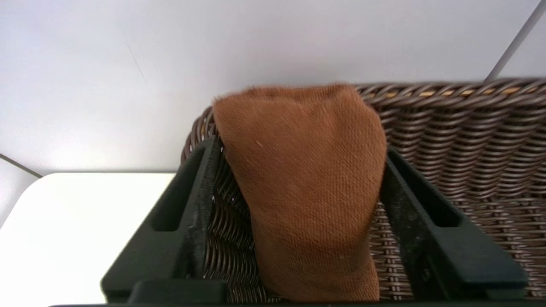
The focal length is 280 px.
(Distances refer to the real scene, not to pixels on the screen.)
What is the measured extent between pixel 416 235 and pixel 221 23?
127 millimetres

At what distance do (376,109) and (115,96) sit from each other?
17.2 centimetres

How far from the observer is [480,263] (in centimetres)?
6.8

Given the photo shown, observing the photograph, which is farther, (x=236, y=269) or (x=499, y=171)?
(x=499, y=171)

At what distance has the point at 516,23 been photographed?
126mm

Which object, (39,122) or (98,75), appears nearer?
(98,75)

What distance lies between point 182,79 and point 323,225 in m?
0.126

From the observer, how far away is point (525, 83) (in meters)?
0.145

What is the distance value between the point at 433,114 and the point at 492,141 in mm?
50

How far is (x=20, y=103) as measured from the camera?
203mm

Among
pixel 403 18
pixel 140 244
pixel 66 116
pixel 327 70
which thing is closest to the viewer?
pixel 140 244

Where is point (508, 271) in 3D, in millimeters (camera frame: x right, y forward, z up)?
(57, 66, -28)

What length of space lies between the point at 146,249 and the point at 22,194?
1.022 feet

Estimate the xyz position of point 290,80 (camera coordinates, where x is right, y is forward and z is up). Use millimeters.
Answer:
(11, 166, 45)

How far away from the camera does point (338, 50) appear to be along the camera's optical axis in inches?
5.75

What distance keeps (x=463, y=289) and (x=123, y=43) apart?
18.3 centimetres

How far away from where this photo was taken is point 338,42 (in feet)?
0.466

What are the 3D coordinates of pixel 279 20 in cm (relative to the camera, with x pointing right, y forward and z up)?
(0.3, 13.4, 6.6)

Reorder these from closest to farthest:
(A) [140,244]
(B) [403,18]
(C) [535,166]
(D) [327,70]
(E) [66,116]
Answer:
(A) [140,244] < (B) [403,18] < (D) [327,70] < (C) [535,166] < (E) [66,116]

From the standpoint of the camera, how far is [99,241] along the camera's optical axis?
244 millimetres

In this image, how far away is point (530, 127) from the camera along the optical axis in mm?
158

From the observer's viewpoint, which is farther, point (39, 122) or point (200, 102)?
point (39, 122)

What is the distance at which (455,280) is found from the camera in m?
0.067
